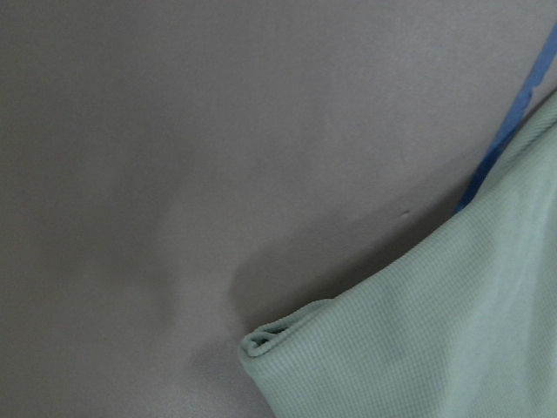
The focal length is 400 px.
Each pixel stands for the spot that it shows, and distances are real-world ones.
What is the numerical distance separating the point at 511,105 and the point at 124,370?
236 millimetres

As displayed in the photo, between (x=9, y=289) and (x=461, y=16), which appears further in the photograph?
(x=461, y=16)

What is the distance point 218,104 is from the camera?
0.597ft

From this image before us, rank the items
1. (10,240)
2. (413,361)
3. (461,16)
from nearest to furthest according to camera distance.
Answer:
(10,240), (413,361), (461,16)

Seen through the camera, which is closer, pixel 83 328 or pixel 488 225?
pixel 83 328

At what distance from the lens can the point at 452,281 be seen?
0.635 feet

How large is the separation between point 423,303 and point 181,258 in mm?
113

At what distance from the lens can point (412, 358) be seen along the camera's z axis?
0.613 feet

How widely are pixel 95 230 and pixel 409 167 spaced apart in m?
0.151

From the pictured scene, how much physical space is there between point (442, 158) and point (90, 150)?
0.169 m

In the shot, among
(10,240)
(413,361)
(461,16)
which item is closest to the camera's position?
(10,240)

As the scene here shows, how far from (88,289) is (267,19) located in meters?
0.144

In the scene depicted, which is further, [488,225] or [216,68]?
[488,225]

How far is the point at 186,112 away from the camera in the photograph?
17.9 cm

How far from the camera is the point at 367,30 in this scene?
197 mm

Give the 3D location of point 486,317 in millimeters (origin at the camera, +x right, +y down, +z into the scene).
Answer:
(103, 53, 200)

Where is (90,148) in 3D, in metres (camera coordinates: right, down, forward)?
(-0.079, -0.026, 0.170)

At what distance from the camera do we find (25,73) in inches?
6.41

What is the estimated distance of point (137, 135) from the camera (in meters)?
0.174

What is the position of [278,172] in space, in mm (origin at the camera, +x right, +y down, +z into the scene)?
(0, -18, 190)

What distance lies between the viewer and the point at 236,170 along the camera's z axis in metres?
0.185

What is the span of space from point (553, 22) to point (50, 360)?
30.4 cm

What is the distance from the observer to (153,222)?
178mm
